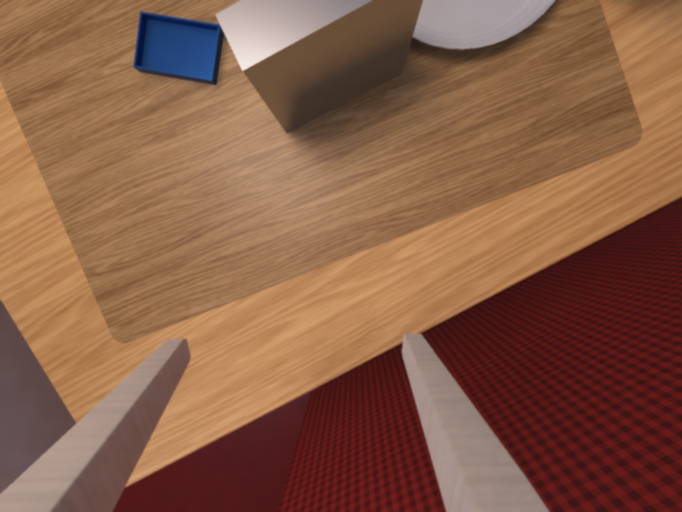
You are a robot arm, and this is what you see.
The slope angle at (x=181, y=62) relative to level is 0°.
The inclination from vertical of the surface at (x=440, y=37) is 65°.
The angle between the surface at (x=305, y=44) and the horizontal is 90°.
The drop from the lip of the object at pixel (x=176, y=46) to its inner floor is 0.8 cm.
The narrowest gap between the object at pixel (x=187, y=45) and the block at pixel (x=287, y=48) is 5.5 cm.
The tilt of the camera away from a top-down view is 5°.
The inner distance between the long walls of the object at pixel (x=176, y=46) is 4.8 cm.
